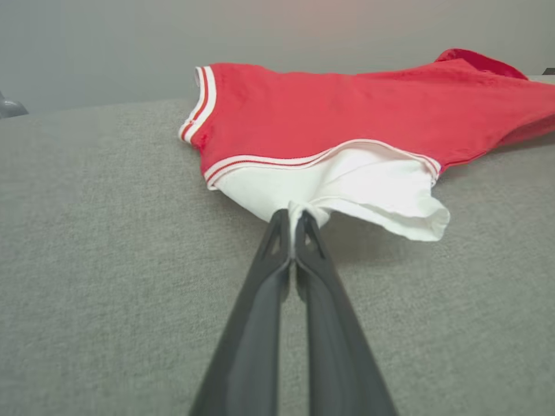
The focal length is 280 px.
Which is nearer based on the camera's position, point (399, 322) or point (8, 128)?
point (399, 322)

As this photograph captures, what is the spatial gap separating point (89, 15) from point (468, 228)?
55.1 centimetres

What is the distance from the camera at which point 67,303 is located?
15.0 centimetres

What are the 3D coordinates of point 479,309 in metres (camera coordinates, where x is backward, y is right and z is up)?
(-0.159, 0.116, -0.058)

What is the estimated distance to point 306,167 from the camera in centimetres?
17.1

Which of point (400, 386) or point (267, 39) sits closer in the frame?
point (400, 386)

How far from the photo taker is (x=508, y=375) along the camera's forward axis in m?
0.140

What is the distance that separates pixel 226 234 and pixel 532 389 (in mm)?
183

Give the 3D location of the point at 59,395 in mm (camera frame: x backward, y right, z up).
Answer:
(-125, -97, -84)

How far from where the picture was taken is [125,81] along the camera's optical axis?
48.7cm

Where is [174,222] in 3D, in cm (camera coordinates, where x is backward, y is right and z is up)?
(-18.4, -6.6, -0.9)

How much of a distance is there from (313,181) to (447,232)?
105 mm

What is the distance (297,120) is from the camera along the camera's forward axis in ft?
0.796

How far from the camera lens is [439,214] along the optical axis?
0.490 feet

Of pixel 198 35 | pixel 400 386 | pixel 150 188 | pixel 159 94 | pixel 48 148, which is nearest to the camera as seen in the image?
pixel 400 386

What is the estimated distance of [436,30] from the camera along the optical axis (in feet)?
1.688

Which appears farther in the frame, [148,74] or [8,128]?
[148,74]

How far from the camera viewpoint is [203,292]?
15.7 centimetres

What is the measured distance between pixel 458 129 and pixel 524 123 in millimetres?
63

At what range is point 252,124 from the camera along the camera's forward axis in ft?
0.764

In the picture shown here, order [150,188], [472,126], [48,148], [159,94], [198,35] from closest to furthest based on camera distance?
[150,188] → [48,148] → [472,126] → [198,35] → [159,94]

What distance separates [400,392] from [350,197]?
0.096 metres

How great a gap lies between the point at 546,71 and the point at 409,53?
0.409 metres
